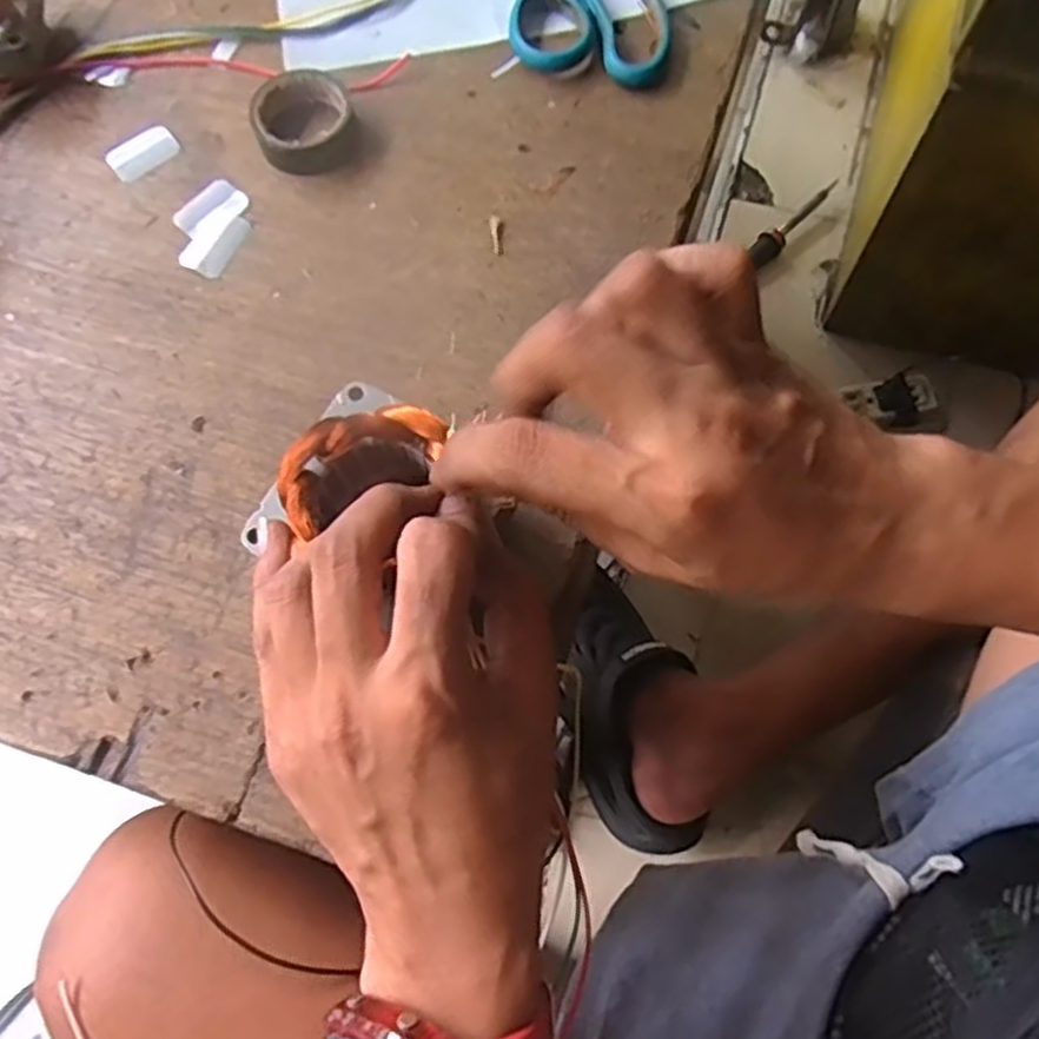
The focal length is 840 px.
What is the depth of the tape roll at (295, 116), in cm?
39.8
